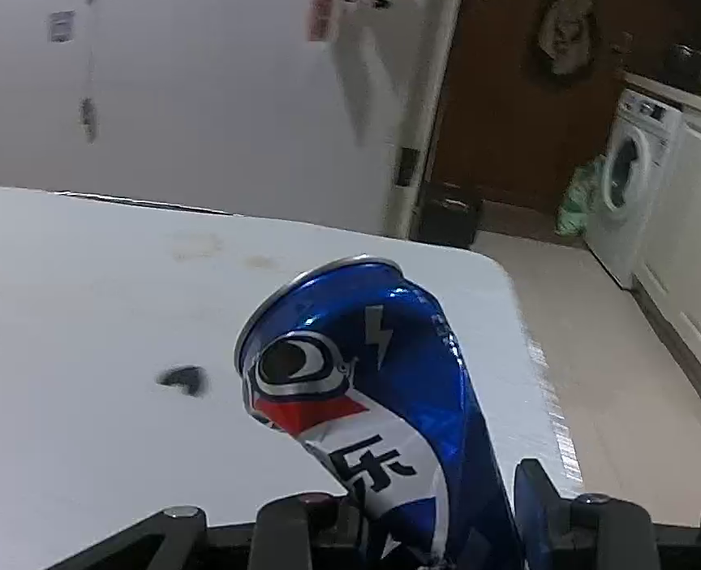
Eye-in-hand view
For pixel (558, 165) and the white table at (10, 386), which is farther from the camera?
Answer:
pixel (558, 165)
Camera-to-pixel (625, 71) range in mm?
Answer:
around 2845 mm
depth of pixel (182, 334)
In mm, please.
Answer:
around 371 mm
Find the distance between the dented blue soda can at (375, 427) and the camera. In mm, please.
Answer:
around 116 mm
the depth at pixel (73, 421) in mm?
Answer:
around 285 mm
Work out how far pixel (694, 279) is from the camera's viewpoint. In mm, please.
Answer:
around 1888 mm
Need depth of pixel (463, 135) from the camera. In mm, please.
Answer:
around 3073 mm
